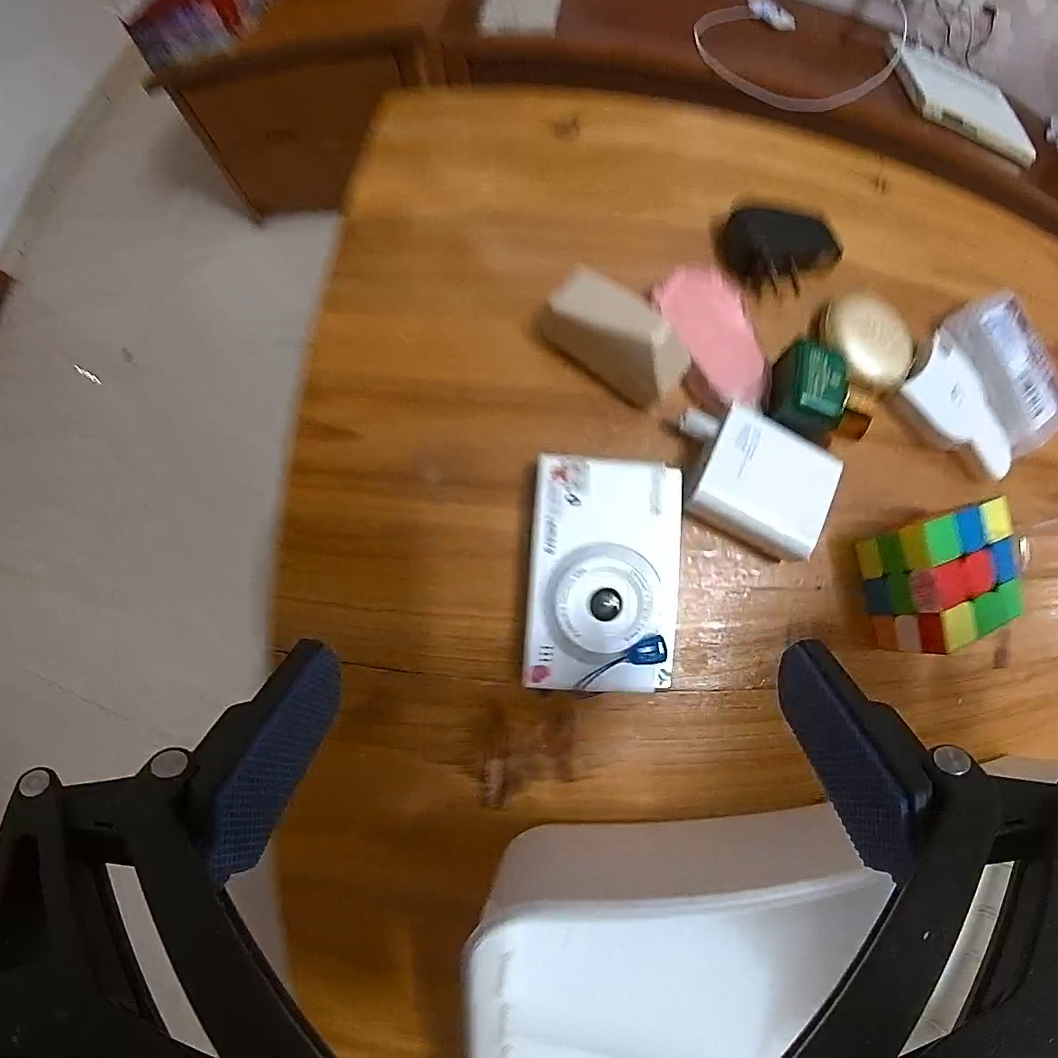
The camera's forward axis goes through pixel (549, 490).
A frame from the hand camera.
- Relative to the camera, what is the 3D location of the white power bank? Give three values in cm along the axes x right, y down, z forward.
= 8.3, -0.3, 21.0
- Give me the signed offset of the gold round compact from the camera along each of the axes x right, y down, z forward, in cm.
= 15.5, -7.5, 23.7
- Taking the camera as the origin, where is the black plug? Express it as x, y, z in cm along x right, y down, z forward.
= 10.6, -12.1, 23.6
